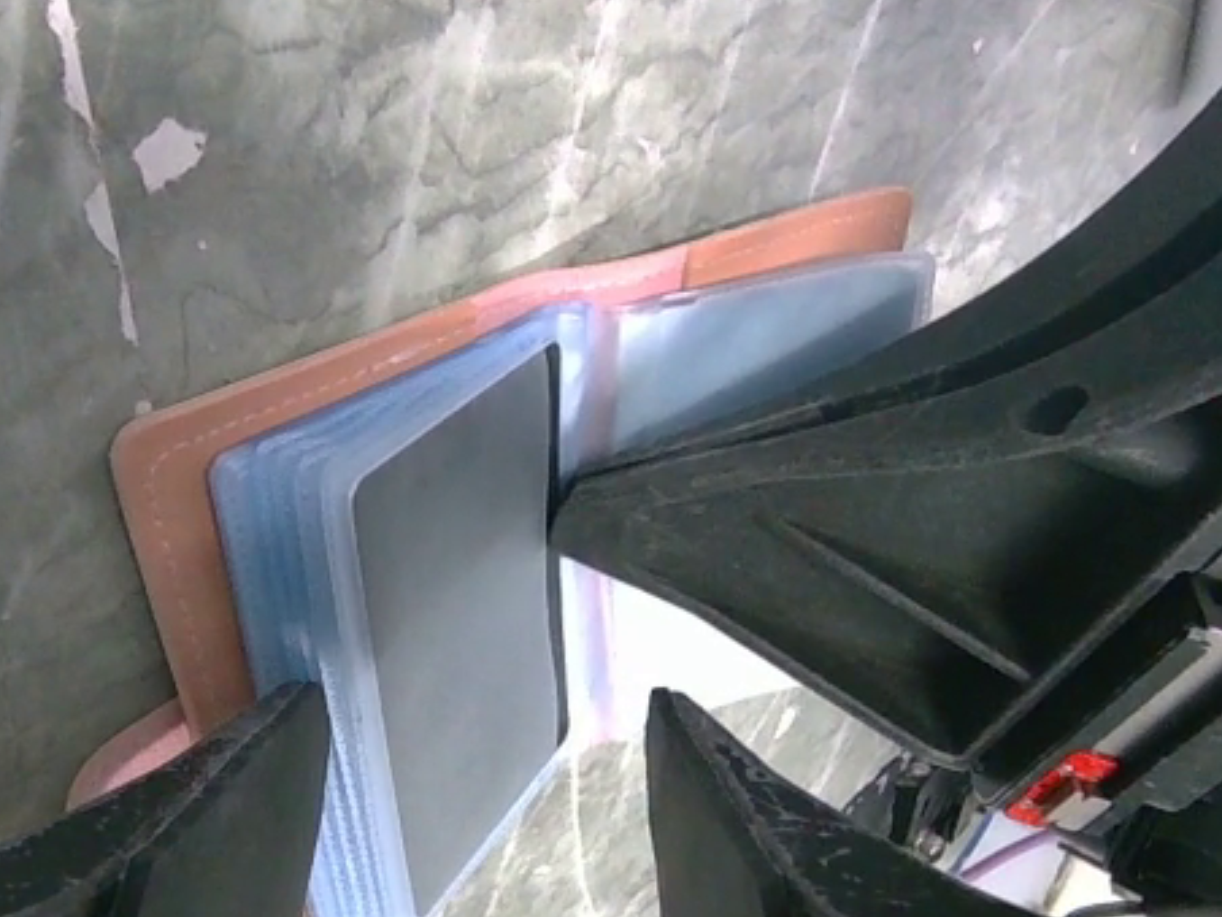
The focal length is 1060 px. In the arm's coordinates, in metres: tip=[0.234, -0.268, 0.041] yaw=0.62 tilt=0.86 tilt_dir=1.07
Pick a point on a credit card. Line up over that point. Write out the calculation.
Credit card: pixel (455, 618)
Going straight down, the gripper lands at: (437, 657)
Gap right in the image ≈ 0.007 m
Gap up in the image ≈ 0.004 m
Image right, in the arm's axes = (cos(yaw), sin(yaw)) = (cos(0.62), sin(0.62)) = (0.814, 0.581)
Image up, in the arm's axes = (-sin(yaw), cos(yaw)) = (-0.581, 0.814)
Move = gap right × image right + gap up × image up = 0.007 × (0.814, 0.581) + 0.004 × (-0.581, 0.814) = (0.003, 0.007) m
Target = tip + move = (0.234, -0.268) + (0.003, 0.007) = (0.237, -0.261) m
Distance to move = √(0.003² + 0.007²) = 0.008 m
Already lined up (within 0.02 m)? 0.008 < 0.02, so yes
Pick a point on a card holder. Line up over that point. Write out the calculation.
Card holder: pixel (168, 545)
Going straight down, the gripper lands at: (437, 657)
Gap right in the image ≈ -0.033 m
Gap up in the image ≈ 0.028 m
Image right, in the arm's axes = (cos(yaw), sin(yaw)) = (cos(0.62), sin(0.62)) = (0.814, 0.581)
Image up, in the arm's axes = (-sin(yaw), cos(yaw)) = (-0.581, 0.814)
Move = gap right × image right + gap up × image up = -0.033 × (0.814, 0.581) + 0.028 × (-0.581, 0.814) = (-0.043, 0.004) m
Target = tip + move = (0.234, -0.268) + (-0.043, 0.004) = (0.191, -0.264) m
Distance to move = √((-0.043)² + 0.004²) = 0.043 m
Already lined up (within 0.02 m)? 0.043 ≥ 0.02, so no
